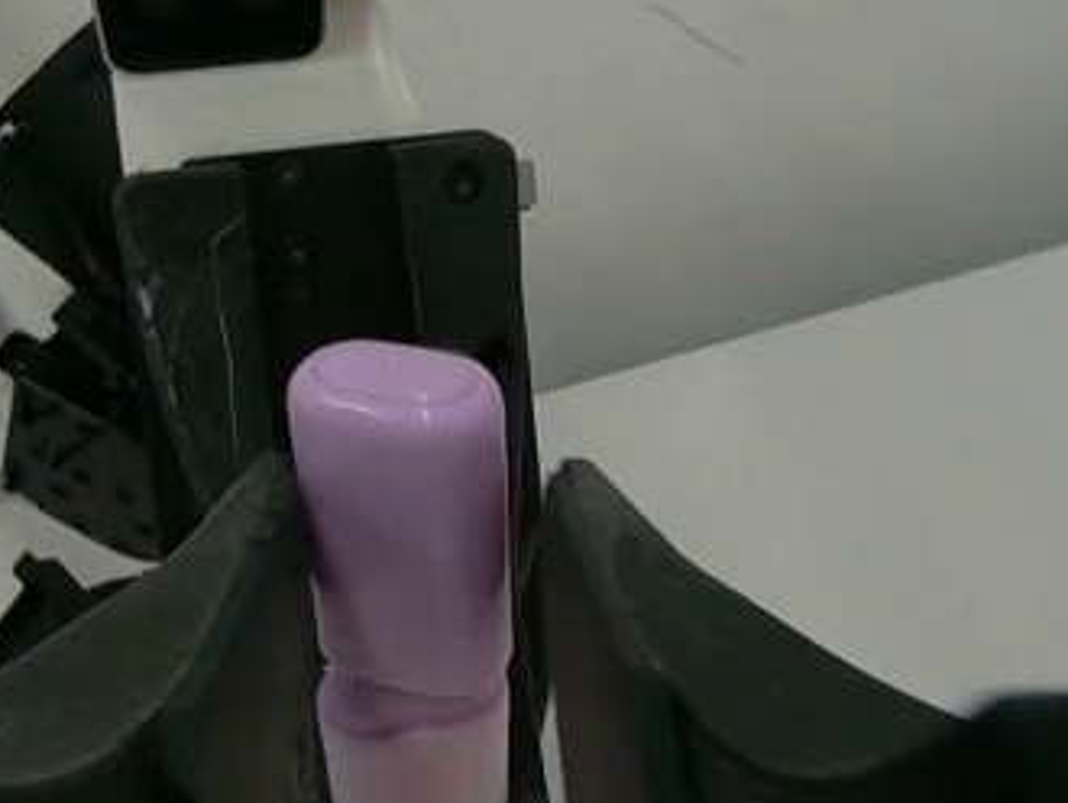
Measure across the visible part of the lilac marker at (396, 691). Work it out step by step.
Actual size ≈ 2.2 cm
Endpoints: (318, 695), (502, 687)
Size in pixels = √((502 - 318)² + (695 - 687)²) = 184 px
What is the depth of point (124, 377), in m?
0.343
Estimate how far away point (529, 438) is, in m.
0.222
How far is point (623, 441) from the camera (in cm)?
74.2
